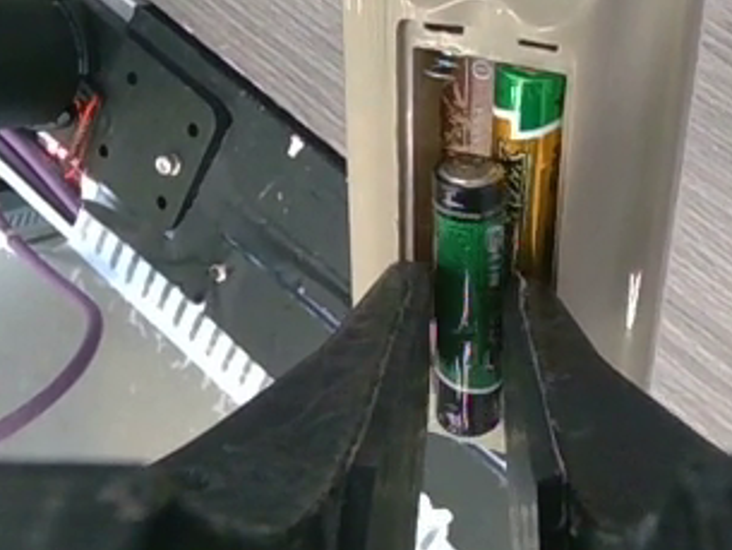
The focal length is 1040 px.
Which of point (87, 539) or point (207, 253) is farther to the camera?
point (207, 253)

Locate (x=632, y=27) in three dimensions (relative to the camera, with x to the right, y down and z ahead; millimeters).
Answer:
(32, -30, 121)

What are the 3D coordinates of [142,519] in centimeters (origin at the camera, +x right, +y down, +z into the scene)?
(-0.8, 0.8, 3.8)

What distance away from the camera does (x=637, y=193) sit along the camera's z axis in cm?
13.6

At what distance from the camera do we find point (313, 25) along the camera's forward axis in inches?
16.55

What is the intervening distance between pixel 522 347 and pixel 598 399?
0.019 meters

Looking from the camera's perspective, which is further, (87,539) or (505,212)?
(505,212)

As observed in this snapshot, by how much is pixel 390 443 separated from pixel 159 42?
1.308ft

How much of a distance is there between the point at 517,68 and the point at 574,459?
6.2 centimetres

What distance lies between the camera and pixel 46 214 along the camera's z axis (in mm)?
532

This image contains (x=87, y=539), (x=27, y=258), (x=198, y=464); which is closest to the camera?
(x=87, y=539)

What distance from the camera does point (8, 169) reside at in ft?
1.766

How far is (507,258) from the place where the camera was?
141 millimetres

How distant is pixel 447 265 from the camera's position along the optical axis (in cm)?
14.0

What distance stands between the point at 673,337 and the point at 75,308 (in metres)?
0.306

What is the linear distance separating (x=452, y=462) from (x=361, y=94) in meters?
0.310

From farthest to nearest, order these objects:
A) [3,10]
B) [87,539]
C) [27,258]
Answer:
[27,258]
[3,10]
[87,539]

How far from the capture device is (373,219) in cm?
15.0

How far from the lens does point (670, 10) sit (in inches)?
4.77

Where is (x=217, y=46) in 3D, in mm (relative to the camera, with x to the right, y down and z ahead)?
(-63, -99, 451)

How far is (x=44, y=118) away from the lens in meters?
0.471

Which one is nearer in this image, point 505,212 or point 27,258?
point 505,212

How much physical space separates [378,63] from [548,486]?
0.251ft
